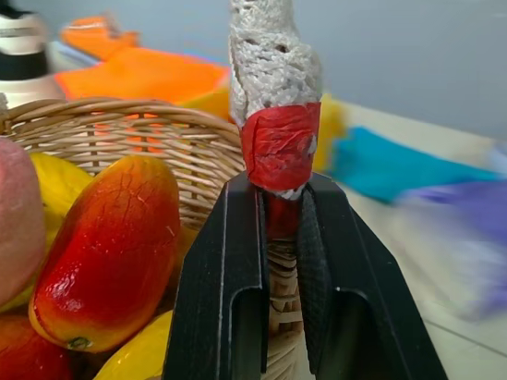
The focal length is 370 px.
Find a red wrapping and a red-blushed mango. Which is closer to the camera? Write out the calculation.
Red wrapping: at (280, 145), depth ≈ 7.2 cm
Red-blushed mango: at (109, 251), depth ≈ 12.0 cm
Comparison: 7.2 < 12.0
Closer to the camera: red wrapping
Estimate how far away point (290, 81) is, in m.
0.071
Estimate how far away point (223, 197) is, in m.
0.074
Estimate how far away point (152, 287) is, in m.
0.128
